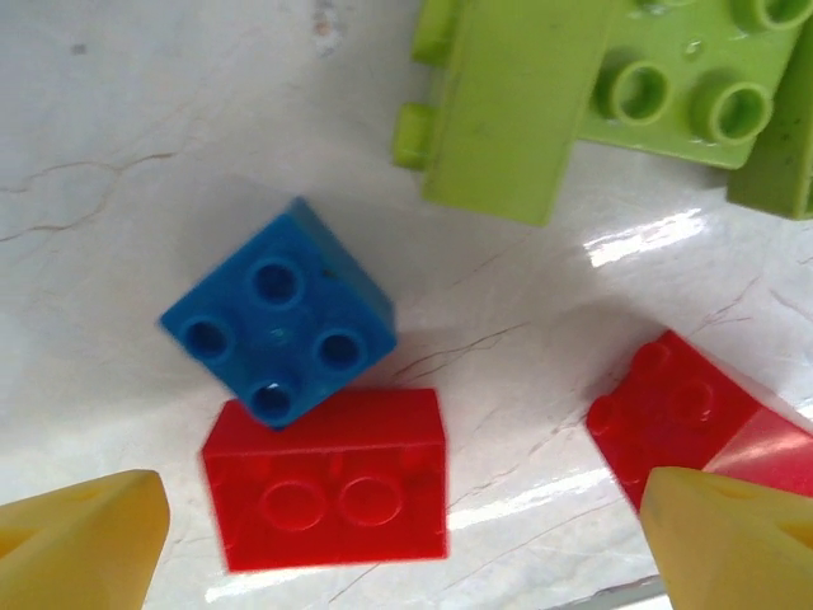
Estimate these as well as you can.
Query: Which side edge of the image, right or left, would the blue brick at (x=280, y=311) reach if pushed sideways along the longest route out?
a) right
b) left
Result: a
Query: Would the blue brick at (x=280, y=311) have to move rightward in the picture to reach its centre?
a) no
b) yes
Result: b
